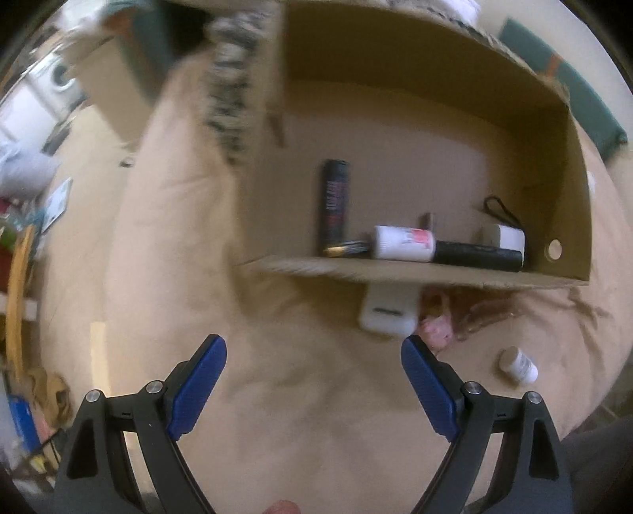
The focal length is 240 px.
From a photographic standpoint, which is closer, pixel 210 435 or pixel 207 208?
pixel 210 435

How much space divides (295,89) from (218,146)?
9.9 centimetres

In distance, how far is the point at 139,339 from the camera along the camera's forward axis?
0.166 metres

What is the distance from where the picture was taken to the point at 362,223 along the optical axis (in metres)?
0.200

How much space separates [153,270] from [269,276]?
0.109 meters

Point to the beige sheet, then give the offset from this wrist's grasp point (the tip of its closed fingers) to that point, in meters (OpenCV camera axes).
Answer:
[277,395], offset (-0.028, 0.065, 0.037)

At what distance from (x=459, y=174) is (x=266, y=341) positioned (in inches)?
9.47

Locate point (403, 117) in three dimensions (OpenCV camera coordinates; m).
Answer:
(0.090, -0.151, 0.202)

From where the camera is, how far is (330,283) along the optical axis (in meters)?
0.194

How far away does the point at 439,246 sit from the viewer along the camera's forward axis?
16.3 cm

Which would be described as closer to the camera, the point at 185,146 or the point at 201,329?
the point at 201,329

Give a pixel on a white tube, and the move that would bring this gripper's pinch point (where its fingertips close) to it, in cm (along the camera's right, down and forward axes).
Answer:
[403, 242], offset (6.2, -5.1, 3.0)

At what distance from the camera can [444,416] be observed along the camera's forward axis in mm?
61

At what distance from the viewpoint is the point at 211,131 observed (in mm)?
228

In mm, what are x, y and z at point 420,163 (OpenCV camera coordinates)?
(101, -98, 204)

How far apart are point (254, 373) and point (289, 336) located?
4.0 cm

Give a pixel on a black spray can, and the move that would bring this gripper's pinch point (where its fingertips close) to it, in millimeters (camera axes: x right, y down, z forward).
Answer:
(334, 205), offset (16, -83, 60)

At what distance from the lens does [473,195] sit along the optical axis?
0.204 m

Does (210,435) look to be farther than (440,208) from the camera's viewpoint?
No

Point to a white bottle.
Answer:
(518,363)

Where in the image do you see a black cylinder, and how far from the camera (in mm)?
[479,255], 159 mm

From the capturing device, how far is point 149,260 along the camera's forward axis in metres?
0.186
